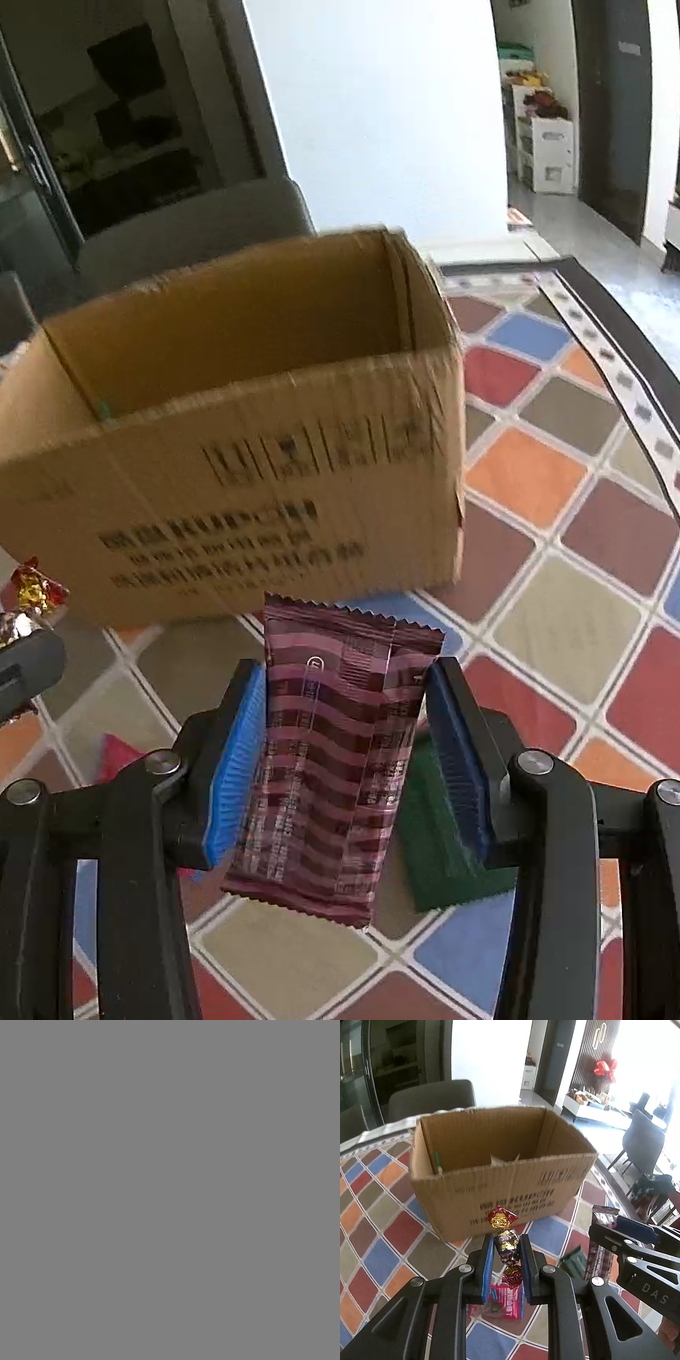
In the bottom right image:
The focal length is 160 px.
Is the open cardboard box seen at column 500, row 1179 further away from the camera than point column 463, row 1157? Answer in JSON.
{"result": false}
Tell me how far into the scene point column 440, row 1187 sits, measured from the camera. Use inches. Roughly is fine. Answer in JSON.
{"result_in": 5}
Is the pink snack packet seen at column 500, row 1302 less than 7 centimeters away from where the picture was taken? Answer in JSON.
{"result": false}
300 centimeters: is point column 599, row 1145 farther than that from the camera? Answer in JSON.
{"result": false}
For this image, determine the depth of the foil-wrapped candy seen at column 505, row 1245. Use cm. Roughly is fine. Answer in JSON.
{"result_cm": 11}
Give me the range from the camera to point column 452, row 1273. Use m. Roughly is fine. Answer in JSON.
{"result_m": 0.07}
